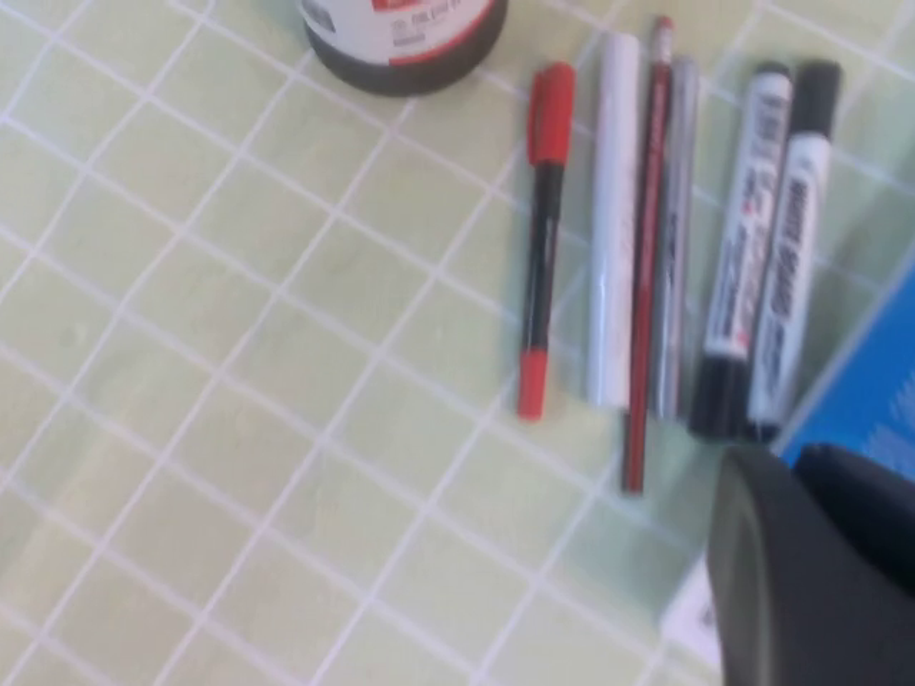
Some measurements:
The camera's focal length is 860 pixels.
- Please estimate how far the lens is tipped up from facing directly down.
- 11 deg.
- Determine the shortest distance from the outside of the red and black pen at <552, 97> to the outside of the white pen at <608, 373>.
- 1.0 cm.
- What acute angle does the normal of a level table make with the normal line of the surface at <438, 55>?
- 89 deg.
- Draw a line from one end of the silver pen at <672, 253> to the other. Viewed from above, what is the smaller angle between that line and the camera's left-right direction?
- 84 deg.
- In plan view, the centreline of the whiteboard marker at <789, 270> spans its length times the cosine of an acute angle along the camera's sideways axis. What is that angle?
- 79 deg.
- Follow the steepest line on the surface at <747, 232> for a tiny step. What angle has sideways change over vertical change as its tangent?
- 55 deg.
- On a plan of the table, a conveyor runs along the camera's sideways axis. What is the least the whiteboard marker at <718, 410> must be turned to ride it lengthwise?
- 79 deg.
